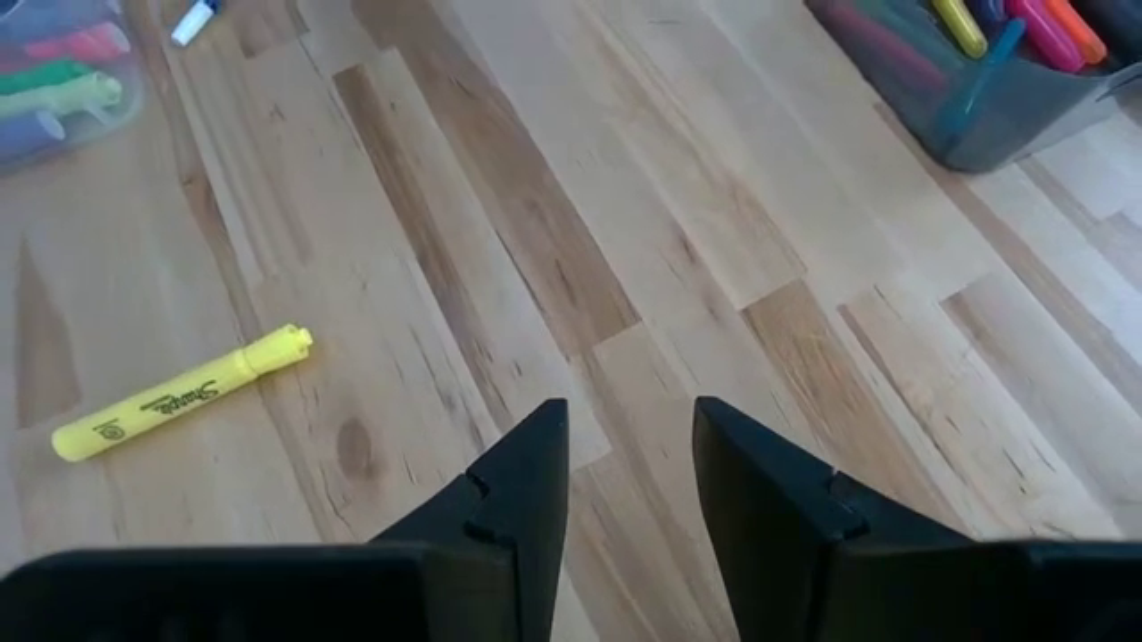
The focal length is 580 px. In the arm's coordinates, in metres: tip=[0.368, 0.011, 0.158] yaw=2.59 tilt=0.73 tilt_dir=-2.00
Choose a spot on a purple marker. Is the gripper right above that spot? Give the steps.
Purple marker: pixel (33, 132)
Spot straight below the gripper: (644, 493)
Offset right in the picture ≈ -0.350 m
Offset up in the picture ≈ 0.202 m
Picture right, in the arm's axes = (cos(yaw), sin(yaw)) = (cos(2.59), sin(2.59)) = (-0.852, 0.524)
Picture up, in the arm's axes = (-sin(yaw), cos(yaw)) = (-0.524, -0.852)
Move = offset right × picture right + offset up × picture up = -0.350 × (-0.852, 0.524) + 0.202 × (-0.524, -0.852) = (0.192, -0.356) m
New position = tip + move = (0.368, 0.011) + (0.192, -0.356) = (0.560, -0.345) m
Distance to move = √(0.192² + (-0.356)²) = 0.404 m
Lined up (within 0.02 m)? 0.404 ≥ 0.02, so no
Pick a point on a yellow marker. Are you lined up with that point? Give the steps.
Yellow marker: pixel (104, 428)
Spot straight below the gripper: (644, 493)
Offset right in the picture ≈ -0.252 m
Offset up in the picture ≈ 0.027 m
Picture right, in the arm's axes = (cos(yaw), sin(yaw)) = (cos(2.59), sin(2.59)) = (-0.852, 0.524)
Picture up, in the arm's axes = (-sin(yaw), cos(yaw)) = (-0.524, -0.852)
Move = offset right × picture right + offset up × picture up = -0.252 × (-0.852, 0.524) + 0.027 × (-0.524, -0.852) = (0.201, -0.155) m
New position = tip + move = (0.368, 0.011) + (0.201, -0.155) = (0.569, -0.144) m
Distance to move = √(0.201² + (-0.155)²) = 0.254 m
Lined up (within 0.02 m)? 0.254 ≥ 0.02, so no
